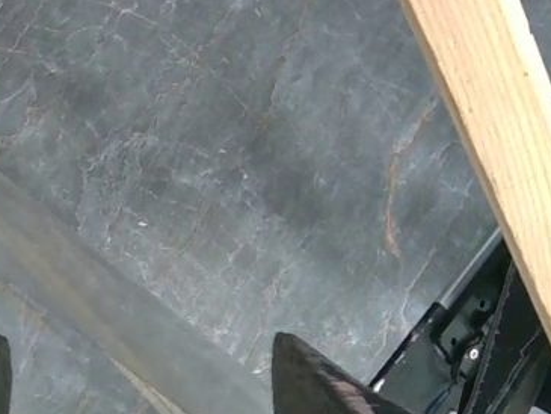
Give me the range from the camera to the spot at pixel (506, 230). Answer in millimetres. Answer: About 160 mm.
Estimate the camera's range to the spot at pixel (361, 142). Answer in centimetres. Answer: About 50 cm.
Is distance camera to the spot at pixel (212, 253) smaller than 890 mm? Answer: Yes.
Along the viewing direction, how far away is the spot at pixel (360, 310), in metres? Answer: About 0.51 m.
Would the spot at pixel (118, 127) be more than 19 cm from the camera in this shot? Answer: Yes.
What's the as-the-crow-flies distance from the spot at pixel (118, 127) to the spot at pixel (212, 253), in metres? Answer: About 0.10 m.
